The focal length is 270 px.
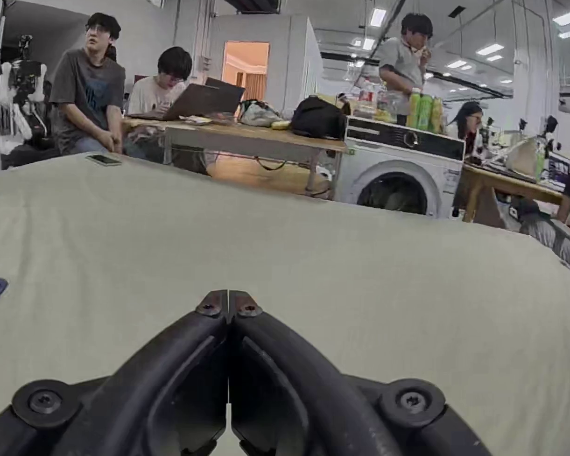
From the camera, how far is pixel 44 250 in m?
0.314

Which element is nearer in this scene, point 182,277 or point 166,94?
point 182,277

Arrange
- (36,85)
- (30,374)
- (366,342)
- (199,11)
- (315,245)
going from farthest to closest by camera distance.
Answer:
1. (199,11)
2. (36,85)
3. (315,245)
4. (366,342)
5. (30,374)

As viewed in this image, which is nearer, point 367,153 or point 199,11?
point 367,153

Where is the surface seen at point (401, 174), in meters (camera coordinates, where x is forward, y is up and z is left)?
(1.116, 0.215, -0.529)

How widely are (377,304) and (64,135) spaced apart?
1.538 meters

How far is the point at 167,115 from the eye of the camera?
0.935 metres

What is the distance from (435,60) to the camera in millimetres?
6205

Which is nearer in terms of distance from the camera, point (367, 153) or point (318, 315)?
point (318, 315)

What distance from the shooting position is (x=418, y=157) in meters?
1.064

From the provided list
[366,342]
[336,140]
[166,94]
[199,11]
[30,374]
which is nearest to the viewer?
[30,374]

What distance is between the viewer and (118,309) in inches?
11.15

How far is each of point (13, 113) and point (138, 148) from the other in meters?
1.980

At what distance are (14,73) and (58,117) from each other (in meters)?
1.627

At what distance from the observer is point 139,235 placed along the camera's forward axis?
17.55 inches

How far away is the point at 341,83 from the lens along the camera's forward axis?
6925 millimetres

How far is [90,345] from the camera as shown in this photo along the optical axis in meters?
0.223

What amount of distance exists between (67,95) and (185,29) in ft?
16.964

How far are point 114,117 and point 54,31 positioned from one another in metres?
4.622

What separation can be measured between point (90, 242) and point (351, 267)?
477 mm

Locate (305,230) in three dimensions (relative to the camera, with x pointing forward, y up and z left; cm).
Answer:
(62.1, -0.7, -4.7)

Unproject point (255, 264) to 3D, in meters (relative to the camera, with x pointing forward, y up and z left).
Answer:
(0.454, -0.064, 0.049)

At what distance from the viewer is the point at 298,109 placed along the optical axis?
1.086 metres
